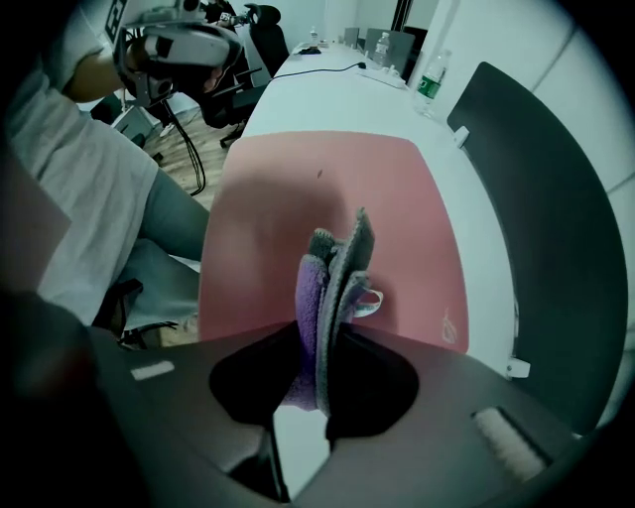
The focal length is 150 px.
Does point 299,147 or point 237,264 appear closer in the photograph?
point 237,264

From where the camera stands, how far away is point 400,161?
0.25 m

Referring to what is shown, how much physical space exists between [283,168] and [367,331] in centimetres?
25.3

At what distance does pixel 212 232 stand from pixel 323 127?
29.9 cm

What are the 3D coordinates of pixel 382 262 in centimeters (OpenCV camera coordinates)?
(8.8, 1.8, 19.1)

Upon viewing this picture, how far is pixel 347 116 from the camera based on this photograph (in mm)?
286

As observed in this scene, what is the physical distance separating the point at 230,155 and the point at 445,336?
481 mm

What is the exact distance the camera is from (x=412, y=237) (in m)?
0.20

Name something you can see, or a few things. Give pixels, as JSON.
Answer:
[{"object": "dark divider", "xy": [535, 217]}, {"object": "cloth", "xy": [333, 263]}]

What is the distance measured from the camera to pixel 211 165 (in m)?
1.18

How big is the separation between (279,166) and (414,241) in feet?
0.81

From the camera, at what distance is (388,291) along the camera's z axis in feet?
0.59

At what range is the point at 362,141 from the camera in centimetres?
25.7

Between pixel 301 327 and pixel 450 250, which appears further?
pixel 450 250

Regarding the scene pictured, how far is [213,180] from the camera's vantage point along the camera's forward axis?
1.13m

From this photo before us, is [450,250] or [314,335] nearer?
[314,335]

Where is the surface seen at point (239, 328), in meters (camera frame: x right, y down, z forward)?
(-0.097, 0.100, 0.162)

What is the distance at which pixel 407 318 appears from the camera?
0.562 ft
